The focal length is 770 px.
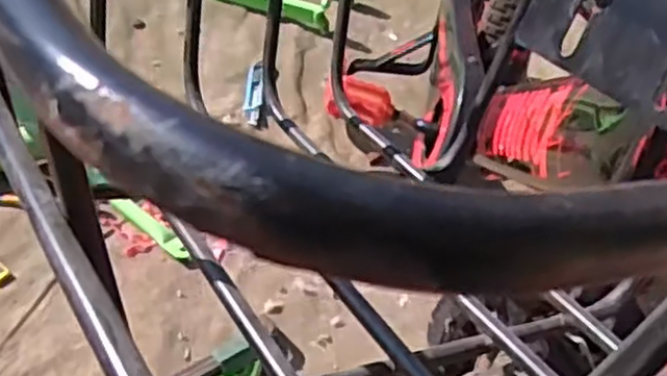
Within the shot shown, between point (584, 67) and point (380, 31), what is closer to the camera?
point (584, 67)

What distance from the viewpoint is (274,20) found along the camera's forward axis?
1.066 ft

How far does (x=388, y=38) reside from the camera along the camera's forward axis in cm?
140.9

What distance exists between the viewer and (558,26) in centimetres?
29.5

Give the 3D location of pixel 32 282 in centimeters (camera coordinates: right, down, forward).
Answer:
(-37.3, 11.7, 95.8)

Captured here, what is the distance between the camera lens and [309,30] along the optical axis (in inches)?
53.54

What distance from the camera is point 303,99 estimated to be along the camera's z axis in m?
1.245

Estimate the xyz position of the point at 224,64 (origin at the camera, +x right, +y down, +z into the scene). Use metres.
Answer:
(-0.183, -0.207, 1.287)

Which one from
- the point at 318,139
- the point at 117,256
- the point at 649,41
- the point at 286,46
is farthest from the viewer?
the point at 286,46

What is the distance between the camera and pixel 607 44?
0.916ft

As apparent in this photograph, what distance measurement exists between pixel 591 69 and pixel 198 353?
719mm

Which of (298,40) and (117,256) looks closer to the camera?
(117,256)

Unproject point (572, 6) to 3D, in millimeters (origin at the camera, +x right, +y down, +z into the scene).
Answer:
(89, -68, 289)

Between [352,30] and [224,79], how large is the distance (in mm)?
254

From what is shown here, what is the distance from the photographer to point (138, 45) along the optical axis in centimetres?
129.9

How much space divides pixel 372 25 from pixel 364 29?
2.5cm

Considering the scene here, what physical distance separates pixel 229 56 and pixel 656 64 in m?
1.082

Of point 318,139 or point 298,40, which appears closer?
point 318,139

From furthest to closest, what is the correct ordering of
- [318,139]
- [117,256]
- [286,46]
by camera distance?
[286,46], [318,139], [117,256]

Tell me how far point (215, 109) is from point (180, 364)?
18.83 inches

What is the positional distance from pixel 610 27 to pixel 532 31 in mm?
34

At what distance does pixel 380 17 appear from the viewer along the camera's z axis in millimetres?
1427

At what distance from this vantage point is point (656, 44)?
0.265 metres
